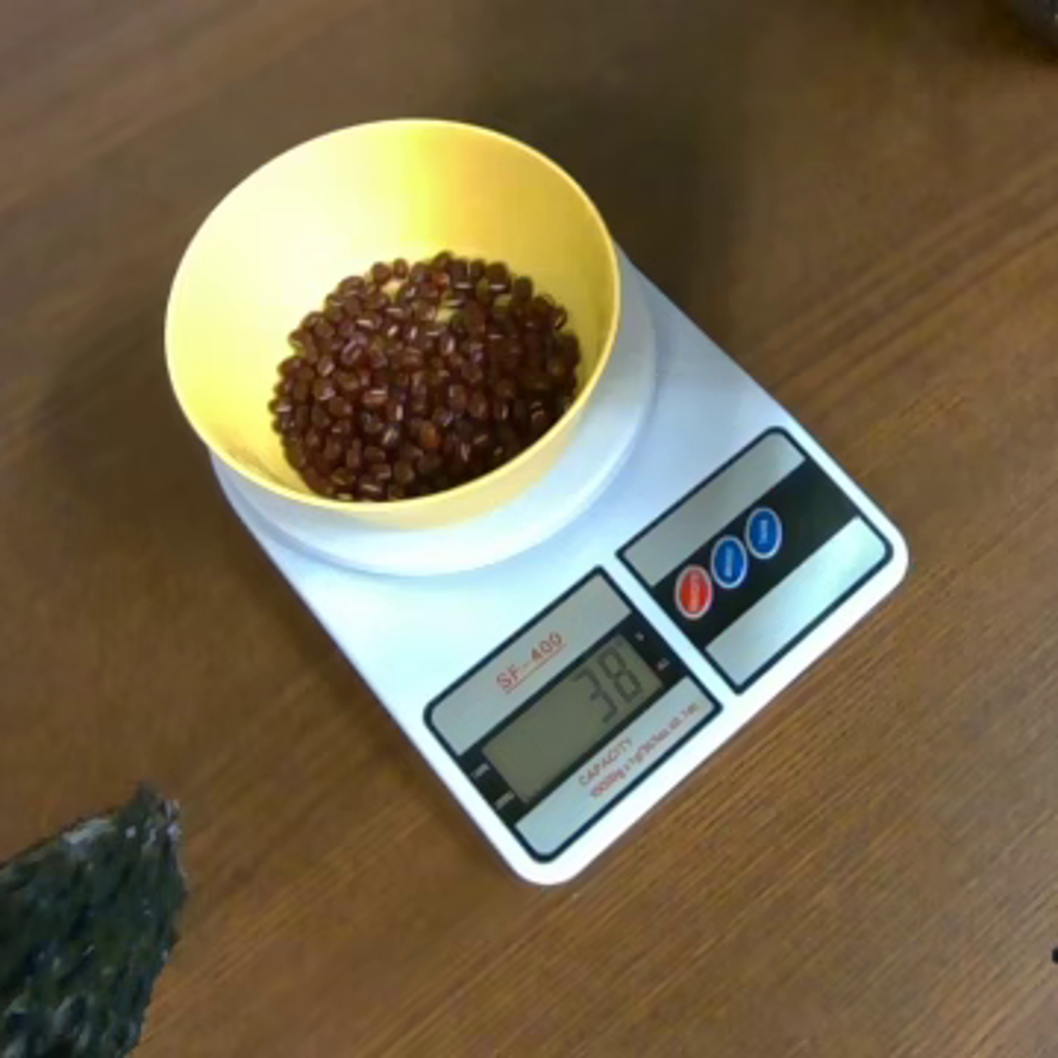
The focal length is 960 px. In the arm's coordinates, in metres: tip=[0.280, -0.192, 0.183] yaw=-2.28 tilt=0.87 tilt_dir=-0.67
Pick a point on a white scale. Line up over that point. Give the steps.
White scale: at (571, 633)
Spot straight below the gripper: (657, 917)
Gap right in the image ≈ -0.025 m
Gap up in the image ≈ 0.076 m
Image right, in the arm's axes = (cos(yaw), sin(yaw)) = (cos(-2.28), sin(-2.28)) = (-0.651, -0.759)
Image up, in the arm's axes = (-sin(yaw), cos(yaw)) = (0.759, -0.651)
Move = gap right * image right + gap up * image up = -0.025 * (-0.651, -0.759) + 0.076 * (0.759, -0.651) = (0.074, -0.031) m
Goal = tip + move = (0.280, -0.192) + (0.074, -0.031) = (0.354, -0.223) m
Length of the move = sqrt(0.074^2 + (-0.031)^2) = 0.080 m
Lined up already (within 0.02 m)? 0.080 >= 0.02, so no
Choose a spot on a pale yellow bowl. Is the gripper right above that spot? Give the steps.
Pale yellow bowl: at (395, 189)
Spot straight below the gripper: (657, 917)
Gap right in the image ≈ -0.077 m
Gap up in the image ≈ 0.199 m
Image right, in the arm's axes = (cos(yaw), sin(yaw)) = (cos(-2.28), sin(-2.28)) = (-0.651, -0.759)
Image up, in the arm's axes = (-sin(yaw), cos(yaw)) = (0.759, -0.651)
Move = gap right * image right + gap up * image up = -0.077 * (-0.651, -0.759) + 0.199 * (0.759, -0.651) = (0.201, -0.071) m
Goal = tip + move = (0.280, -0.192) + (0.201, -0.071) = (0.481, -0.263) m
Length of the move = sqrt(0.201^2 + (-0.071)^2) = 0.213 m
Lined up (within 0.02 m)? 0.213 >= 0.02, so no
